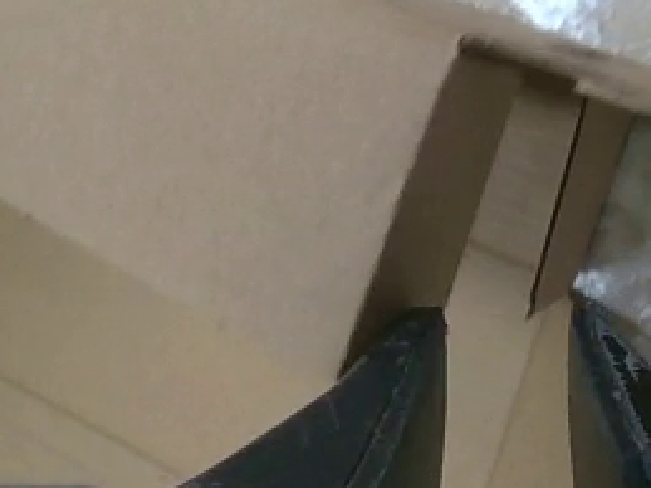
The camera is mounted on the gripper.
Is the spot at pixel (104, 111) further away from the camera than the spot at pixel (310, 459)? Yes or no? Answer: Yes
Is the spot at pixel (637, 16) further away from the camera than the spot at pixel (149, 56)? Yes or no? Answer: Yes
How far away from the viewer does the box wall at (111, 94) sit in mm? Answer: Approximately 153 mm
distance camera the spot at pixel (436, 353)
I need it in mm. Answer: Approximately 137 mm
At what distance from the camera does the spot at pixel (222, 277) appear in mm? Answer: Approximately 146 mm
